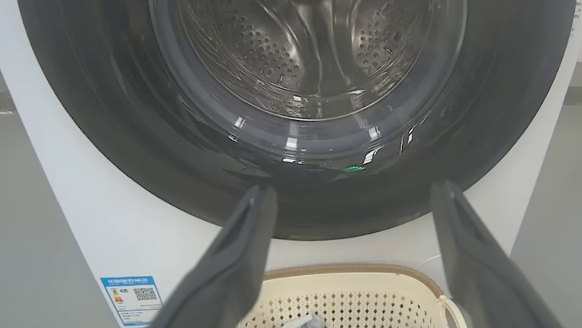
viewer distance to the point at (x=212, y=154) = 43.3 cm
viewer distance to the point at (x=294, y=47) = 42.6 cm
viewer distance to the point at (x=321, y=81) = 44.6 cm
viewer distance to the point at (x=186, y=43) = 40.2 cm
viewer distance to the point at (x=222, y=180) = 44.0 cm
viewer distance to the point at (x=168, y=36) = 38.9 cm
